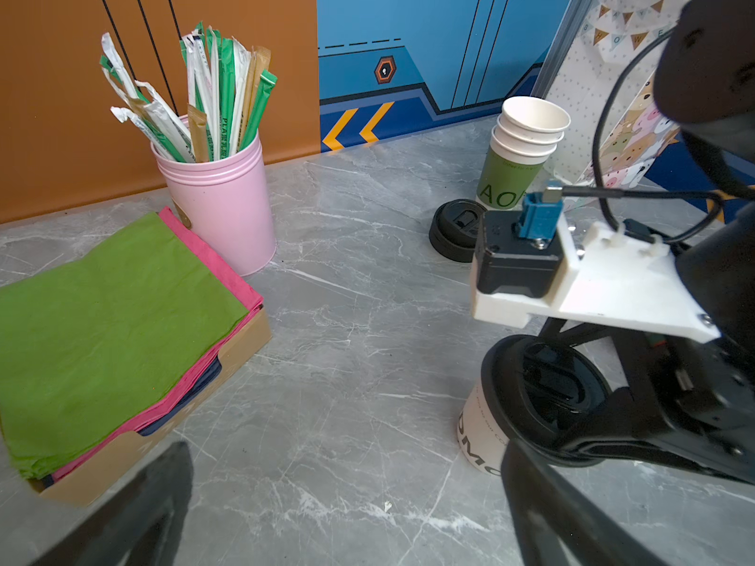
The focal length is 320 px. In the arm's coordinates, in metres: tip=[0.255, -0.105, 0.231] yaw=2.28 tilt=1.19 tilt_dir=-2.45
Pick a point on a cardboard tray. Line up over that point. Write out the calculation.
Cardboard tray: at (87, 482)
Where the gripper would land: (334, 534)
Error right in the picture ≈ -0.196 m
Error up in the picture ≈ 0.030 m
Picture right, in the arm's axes = (cos(yaw), sin(yaw)) = (cos(2.28), sin(2.28)) = (-0.651, 0.759)
Picture up, in the arm's axes = (-sin(yaw), cos(yaw)) = (-0.759, -0.651)
Move = error right * picture right + error up * picture up = -0.196 * (-0.651, 0.759) + 0.030 * (-0.759, -0.651) = (0.105, -0.168) m
Goal = tip + move = (0.255, -0.105) + (0.105, -0.168) = (0.360, -0.273) m
Distance to move = sqrt(0.105^2 + (-0.168)^2) = 0.198 m
Lined up to begin with (within 0.02 m)? 0.198 >= 0.02, so no
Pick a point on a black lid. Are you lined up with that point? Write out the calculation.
Black lid: at (452, 230)
Where the gripper would land: (334, 534)
Error right in the picture ≈ 0.155 m
Error up in the picture ≈ 0.305 m
Picture right, in the arm's axes = (cos(yaw), sin(yaw)) = (cos(2.28), sin(2.28)) = (-0.651, 0.759)
Picture up, in the arm's axes = (-sin(yaw), cos(yaw)) = (-0.759, -0.651)
Move = error right * picture right + error up * picture up = 0.155 * (-0.651, 0.759) + 0.305 * (-0.759, -0.651) = (-0.332, -0.081) m
Goal = tip + move = (0.255, -0.105) + (-0.332, -0.081) = (-0.077, -0.186) m
Distance to move = sqrt((-0.332)^2 + (-0.081)^2) = 0.342 m
Lined up (within 0.02 m)? 0.342 >= 0.02, so no
